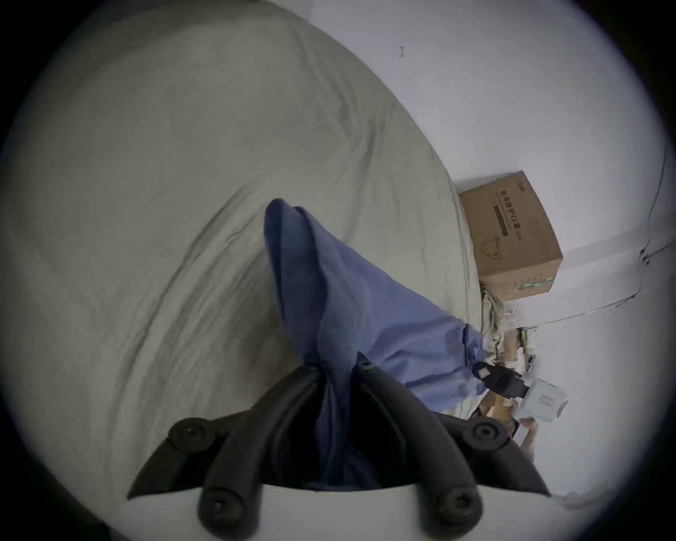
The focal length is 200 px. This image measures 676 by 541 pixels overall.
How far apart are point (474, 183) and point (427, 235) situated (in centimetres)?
107.8

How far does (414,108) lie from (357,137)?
2.557 feet

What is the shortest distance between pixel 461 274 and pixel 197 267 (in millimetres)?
594

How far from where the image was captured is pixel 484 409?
3.167 feet

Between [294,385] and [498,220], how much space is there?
1.249 meters

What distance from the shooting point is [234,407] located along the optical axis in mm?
88

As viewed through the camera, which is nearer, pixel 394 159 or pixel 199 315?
pixel 199 315

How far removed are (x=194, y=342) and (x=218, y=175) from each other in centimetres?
10.2

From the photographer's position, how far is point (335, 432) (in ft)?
0.245

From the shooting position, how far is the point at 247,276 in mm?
112

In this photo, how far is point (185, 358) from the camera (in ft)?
0.254

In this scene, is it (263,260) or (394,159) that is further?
(394,159)

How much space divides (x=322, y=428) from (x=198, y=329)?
0.079 meters

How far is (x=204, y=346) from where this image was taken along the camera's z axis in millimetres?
86

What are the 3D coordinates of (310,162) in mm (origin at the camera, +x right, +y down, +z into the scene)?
(-26, -100, 165)

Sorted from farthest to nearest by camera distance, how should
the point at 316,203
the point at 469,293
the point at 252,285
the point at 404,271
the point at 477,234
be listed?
the point at 477,234 → the point at 469,293 → the point at 404,271 → the point at 316,203 → the point at 252,285

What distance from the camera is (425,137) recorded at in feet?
2.560

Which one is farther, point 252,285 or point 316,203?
point 316,203

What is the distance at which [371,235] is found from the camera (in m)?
0.207

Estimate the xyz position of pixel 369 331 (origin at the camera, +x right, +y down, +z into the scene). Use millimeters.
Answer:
(27, 51, 163)

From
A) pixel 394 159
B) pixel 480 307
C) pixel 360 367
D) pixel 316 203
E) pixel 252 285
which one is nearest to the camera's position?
pixel 360 367

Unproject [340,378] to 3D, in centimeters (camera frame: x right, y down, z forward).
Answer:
(0.1, 5.1, 8.8)

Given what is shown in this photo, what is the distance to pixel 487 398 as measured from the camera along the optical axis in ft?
3.047
